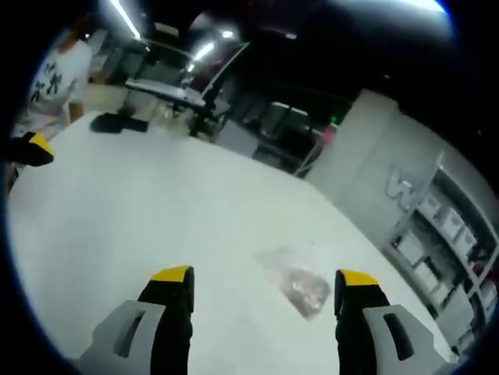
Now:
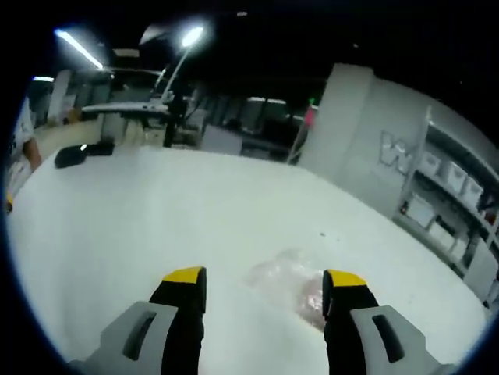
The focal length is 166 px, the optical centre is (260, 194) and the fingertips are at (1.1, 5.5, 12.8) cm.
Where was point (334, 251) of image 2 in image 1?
[322, 261]
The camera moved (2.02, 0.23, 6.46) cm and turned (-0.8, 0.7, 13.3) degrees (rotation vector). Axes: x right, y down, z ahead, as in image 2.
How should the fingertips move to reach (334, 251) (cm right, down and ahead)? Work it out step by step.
Same point in image 1: (322, 261)
Lens distortion: too large to triangulate
Estimated depth ≈ 24.9 cm
Right of the camera ≈ 12.6 cm
Down from the camera ≈ 9.7 cm
Offset = (right, down, depth) - fingertips = (12.6, 9.7, 24.9) - (1.1, 5.5, 12.8) = (11.5, 4.2, 12.1) cm
Between the fingers? no
